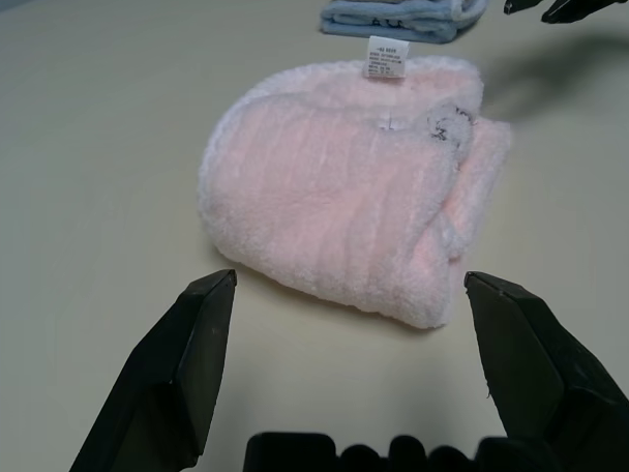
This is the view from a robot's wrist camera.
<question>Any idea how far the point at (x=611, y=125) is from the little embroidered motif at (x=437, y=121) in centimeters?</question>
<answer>15.6cm</answer>
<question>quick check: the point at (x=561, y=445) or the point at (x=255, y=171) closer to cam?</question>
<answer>The point at (x=561, y=445)</answer>
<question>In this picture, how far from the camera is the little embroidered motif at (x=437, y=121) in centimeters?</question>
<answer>22.3cm</answer>
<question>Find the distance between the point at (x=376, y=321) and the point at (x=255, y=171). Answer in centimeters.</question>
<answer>9.6cm</answer>
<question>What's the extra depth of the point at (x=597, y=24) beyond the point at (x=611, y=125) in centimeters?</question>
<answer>11.7cm</answer>
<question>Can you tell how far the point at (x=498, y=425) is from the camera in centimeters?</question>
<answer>16.1cm</answer>
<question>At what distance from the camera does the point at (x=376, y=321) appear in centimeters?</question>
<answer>20.0cm</answer>
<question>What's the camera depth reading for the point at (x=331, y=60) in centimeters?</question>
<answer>42.0cm</answer>
